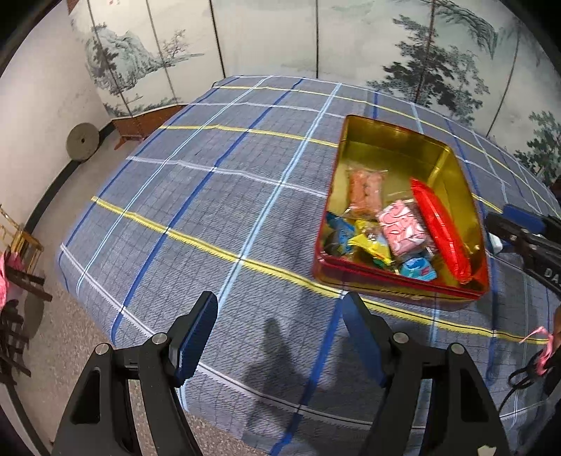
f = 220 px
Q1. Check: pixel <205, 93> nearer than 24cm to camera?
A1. Nope.

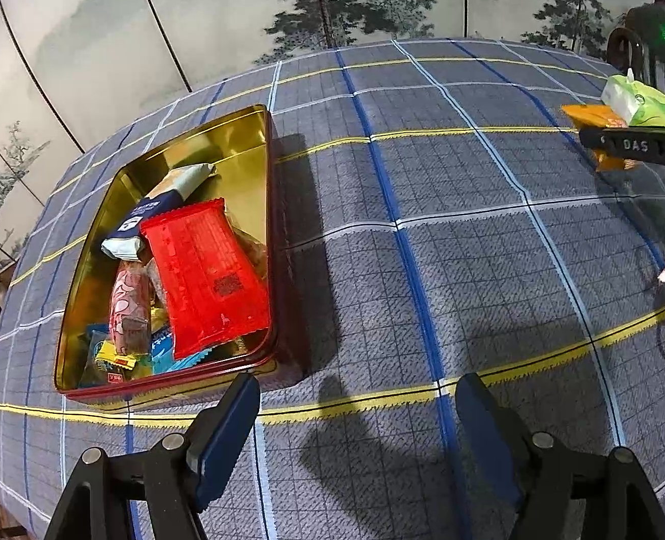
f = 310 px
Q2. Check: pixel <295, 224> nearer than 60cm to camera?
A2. Yep.

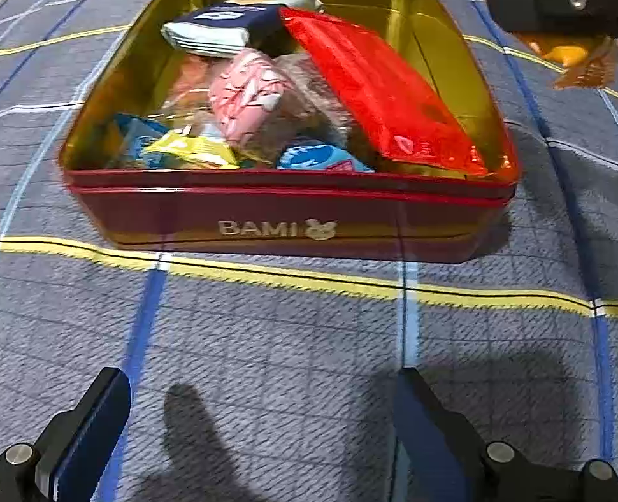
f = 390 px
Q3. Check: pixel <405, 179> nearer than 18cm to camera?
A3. Yep.

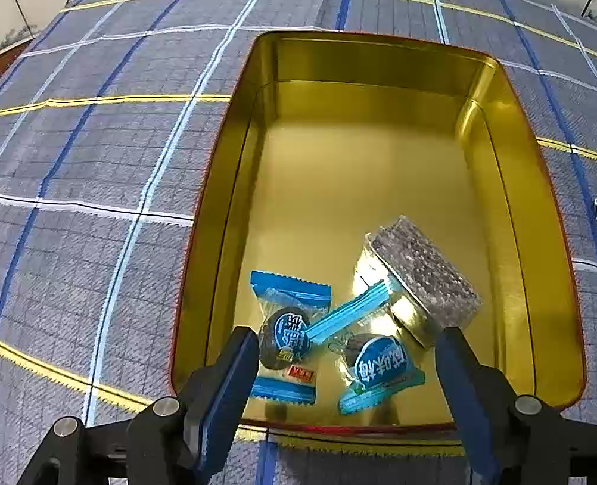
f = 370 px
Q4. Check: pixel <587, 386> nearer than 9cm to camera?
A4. Nope.

